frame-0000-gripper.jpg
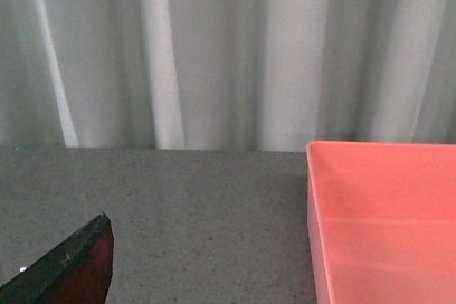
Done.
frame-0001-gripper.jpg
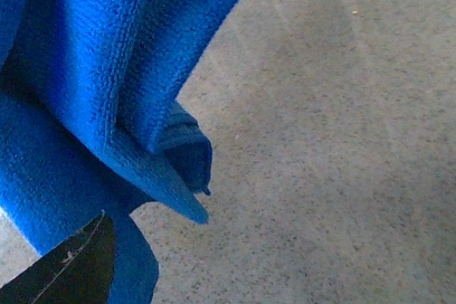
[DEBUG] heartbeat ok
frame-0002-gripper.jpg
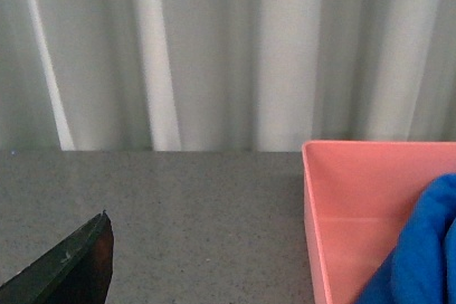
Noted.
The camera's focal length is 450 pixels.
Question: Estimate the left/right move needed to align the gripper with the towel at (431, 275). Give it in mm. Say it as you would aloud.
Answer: Right one hundred forty-seven millimetres.

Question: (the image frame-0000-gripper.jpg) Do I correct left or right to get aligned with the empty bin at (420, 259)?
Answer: Right.

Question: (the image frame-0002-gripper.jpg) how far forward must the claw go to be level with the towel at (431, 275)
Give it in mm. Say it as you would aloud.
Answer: One hundred ninety-four millimetres.

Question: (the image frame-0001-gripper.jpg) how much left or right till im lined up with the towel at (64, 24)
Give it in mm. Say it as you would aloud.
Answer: Left fifty-eight millimetres.

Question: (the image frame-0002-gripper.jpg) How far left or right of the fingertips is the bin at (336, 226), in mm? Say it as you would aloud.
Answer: Right eighty-nine millimetres.

